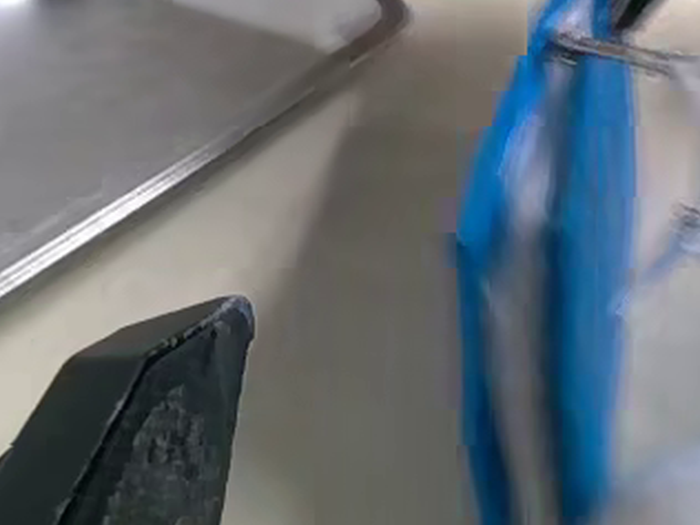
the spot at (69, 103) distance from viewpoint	30 cm.
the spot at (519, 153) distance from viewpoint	13 cm.
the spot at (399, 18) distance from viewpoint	31 cm.
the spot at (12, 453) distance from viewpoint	7 cm.
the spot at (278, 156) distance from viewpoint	27 cm.
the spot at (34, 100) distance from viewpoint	30 cm.
